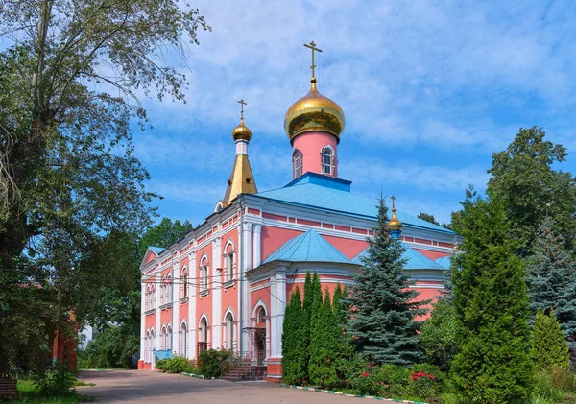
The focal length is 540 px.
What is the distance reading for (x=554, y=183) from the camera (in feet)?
83.8

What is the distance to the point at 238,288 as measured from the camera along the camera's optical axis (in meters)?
20.8

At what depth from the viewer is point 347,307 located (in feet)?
51.6

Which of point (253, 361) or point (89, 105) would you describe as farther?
point (253, 361)

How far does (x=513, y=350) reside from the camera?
9.66 meters

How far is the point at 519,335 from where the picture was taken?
32.7 ft

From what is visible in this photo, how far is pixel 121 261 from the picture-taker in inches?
561

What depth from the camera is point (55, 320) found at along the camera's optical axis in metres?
12.3

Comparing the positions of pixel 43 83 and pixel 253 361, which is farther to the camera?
pixel 253 361

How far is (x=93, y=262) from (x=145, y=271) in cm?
2238

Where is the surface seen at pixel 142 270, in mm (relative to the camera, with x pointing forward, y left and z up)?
(36094, 9739, -4564)

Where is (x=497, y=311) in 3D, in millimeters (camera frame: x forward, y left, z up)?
(9930, -3864, -2016)

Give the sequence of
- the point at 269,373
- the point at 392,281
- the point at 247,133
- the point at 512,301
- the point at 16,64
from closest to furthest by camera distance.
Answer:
the point at 512,301 < the point at 16,64 < the point at 392,281 < the point at 269,373 < the point at 247,133

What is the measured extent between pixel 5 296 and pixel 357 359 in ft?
27.6

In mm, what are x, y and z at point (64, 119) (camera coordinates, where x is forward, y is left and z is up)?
(13484, 5584, 2065)

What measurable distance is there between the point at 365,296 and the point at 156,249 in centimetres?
2158

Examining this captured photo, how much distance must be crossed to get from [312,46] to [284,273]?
13.9 metres

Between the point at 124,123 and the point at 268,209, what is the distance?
8357 mm

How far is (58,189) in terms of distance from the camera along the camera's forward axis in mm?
12336

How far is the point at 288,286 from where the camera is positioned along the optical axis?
61.6ft

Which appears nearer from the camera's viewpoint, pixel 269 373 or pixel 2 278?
pixel 2 278

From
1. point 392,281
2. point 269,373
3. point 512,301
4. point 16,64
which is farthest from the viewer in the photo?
point 269,373

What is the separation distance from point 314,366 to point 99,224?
7002 mm
